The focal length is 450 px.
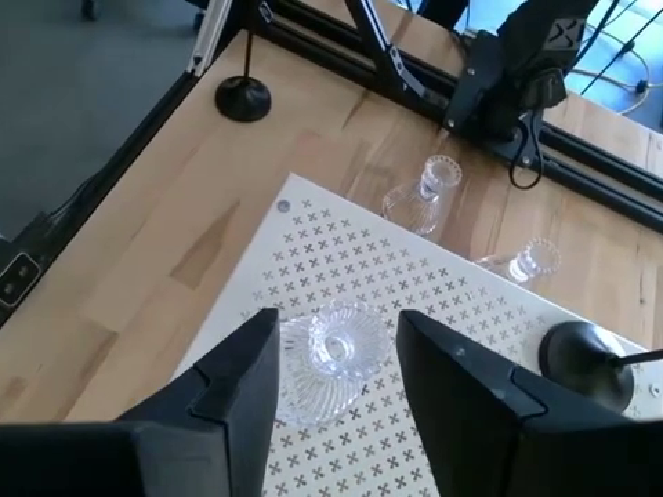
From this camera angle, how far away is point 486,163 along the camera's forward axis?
1.981ft

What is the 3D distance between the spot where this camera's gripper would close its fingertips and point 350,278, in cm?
20.8

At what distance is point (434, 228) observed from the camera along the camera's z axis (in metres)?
0.541

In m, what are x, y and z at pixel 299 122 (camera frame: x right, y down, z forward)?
(-0.042, -0.158, 0.560)

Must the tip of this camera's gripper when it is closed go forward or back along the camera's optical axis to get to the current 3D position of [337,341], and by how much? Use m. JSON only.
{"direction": "forward", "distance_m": 0.095}

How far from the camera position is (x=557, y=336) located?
0.327 m

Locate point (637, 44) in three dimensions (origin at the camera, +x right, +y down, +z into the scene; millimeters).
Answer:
(1539, -1029, 2340)

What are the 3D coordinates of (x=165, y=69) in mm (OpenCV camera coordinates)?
(-602, -645, 1574)

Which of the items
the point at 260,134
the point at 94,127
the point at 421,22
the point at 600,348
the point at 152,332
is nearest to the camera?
the point at 600,348

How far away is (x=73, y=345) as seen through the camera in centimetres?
39.4

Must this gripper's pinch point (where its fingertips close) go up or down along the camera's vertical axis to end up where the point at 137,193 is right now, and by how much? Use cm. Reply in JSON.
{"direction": "up", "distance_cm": 7.7}

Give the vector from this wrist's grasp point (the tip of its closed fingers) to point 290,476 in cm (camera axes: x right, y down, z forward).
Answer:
(-2.8, 11.4, 14.7)

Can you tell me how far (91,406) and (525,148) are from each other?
57.6cm

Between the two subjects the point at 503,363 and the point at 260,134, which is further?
the point at 260,134

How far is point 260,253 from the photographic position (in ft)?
1.010

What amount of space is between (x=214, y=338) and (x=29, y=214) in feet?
4.204

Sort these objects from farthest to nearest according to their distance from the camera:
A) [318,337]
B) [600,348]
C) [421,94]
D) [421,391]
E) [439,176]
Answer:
[421,94] > [439,176] > [600,348] > [318,337] > [421,391]

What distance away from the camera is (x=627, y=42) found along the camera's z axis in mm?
2309

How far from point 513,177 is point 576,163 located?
0.112 metres

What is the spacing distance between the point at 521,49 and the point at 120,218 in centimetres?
47.3

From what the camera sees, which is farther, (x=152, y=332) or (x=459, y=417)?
(x=152, y=332)

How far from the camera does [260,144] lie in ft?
1.747

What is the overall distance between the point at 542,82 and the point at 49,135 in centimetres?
143.0

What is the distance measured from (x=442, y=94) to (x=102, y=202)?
0.461 metres

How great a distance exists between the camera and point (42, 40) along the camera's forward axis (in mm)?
1506

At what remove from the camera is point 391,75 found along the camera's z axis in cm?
57.9

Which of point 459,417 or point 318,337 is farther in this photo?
point 318,337
